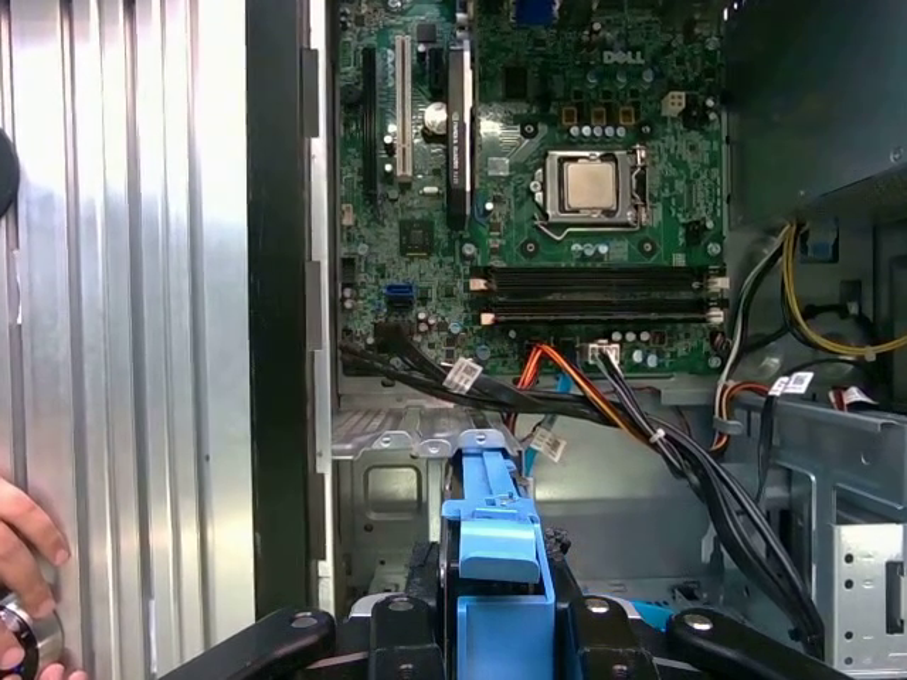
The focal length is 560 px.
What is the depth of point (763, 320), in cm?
36.6
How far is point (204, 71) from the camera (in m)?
0.361
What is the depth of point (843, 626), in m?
0.214
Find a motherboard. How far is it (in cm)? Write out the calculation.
Pixel: (530, 162)
Opposite edges: (340, 187), (722, 187)
Size in pixels = 722 - 340 = 382 px
Real size ~ 24.2 cm
Depth = focal length * real size / size in pixels = 560 * 24.2 / 382 = 35.5 cm
